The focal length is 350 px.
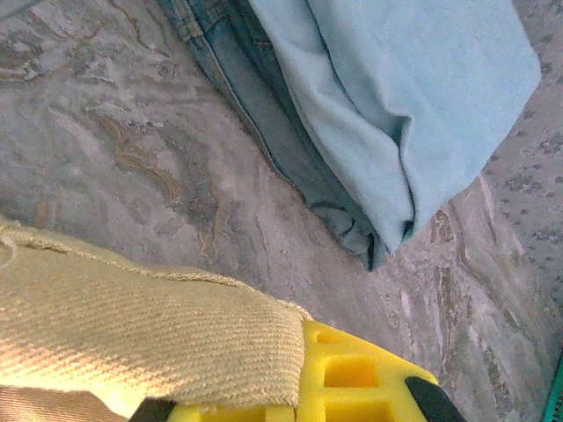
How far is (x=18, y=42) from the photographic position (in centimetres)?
22.5

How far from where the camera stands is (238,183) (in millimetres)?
304

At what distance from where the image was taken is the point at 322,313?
0.34 metres

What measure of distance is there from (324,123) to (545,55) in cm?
32.1

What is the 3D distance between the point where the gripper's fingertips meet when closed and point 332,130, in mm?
185

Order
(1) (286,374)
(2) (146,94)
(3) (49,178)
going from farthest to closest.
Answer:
(2) (146,94) → (3) (49,178) → (1) (286,374)

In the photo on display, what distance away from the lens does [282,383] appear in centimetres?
6.0

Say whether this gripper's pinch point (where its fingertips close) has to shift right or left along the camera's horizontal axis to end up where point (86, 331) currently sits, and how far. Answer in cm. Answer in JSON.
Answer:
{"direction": "left", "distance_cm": 3.5}

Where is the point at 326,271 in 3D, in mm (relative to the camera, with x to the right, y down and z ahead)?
(41, 60, 350)

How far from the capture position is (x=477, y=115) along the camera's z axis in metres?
0.32

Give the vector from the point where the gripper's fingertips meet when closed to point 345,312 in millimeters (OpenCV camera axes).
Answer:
(61, 70, 267)

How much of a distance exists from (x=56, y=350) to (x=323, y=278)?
30.4 centimetres

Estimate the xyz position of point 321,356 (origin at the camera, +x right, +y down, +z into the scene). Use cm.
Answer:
(0.7, 3.0, 7.1)

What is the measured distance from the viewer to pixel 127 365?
2.23 inches

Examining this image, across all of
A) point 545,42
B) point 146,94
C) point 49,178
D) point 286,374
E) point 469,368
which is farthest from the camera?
point 469,368

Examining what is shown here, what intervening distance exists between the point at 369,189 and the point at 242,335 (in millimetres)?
227

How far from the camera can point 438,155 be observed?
0.932 ft

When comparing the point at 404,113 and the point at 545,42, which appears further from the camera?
the point at 545,42

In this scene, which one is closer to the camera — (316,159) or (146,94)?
(146,94)

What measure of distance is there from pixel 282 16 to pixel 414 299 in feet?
1.14

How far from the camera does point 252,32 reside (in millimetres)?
273

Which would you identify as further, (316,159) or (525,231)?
(525,231)

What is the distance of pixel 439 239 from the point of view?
0.45 meters

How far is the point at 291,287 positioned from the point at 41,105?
0.24 metres

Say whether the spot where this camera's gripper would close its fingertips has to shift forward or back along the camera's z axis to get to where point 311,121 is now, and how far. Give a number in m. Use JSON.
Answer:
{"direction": "forward", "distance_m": 0.153}

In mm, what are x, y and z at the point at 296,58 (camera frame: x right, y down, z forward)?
(6, -98, 220)

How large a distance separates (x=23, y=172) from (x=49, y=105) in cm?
4.9
